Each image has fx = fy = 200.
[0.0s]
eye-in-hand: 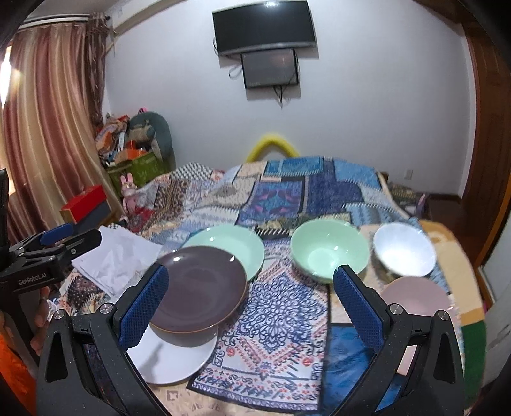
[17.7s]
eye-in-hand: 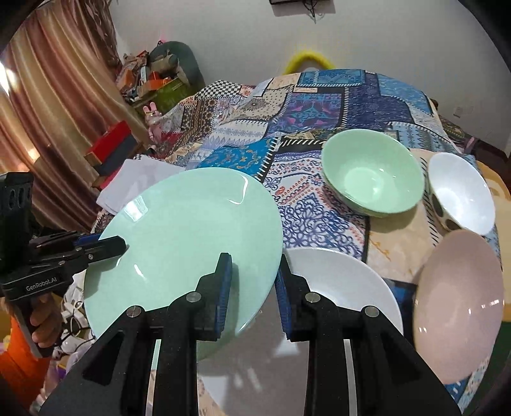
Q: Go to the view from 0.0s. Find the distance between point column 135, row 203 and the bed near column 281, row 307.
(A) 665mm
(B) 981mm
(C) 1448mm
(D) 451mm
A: (B)
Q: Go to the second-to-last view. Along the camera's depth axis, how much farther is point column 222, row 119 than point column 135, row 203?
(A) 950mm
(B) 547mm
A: (B)
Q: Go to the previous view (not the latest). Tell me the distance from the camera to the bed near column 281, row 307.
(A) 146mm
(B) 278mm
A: (B)
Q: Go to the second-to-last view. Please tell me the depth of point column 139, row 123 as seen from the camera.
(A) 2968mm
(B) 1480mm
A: (B)
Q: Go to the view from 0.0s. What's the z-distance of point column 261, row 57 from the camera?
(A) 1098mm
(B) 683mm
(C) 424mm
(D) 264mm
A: (A)
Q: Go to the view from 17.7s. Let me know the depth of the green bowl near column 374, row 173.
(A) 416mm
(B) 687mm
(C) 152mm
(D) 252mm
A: (D)
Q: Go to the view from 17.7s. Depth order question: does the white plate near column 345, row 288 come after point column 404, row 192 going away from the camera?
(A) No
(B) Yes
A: (A)
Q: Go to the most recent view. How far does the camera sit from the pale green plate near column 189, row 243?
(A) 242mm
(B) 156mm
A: (B)
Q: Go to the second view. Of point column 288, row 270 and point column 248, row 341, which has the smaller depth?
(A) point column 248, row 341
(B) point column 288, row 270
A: (B)
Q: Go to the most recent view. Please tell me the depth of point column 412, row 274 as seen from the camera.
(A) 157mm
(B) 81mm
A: (A)
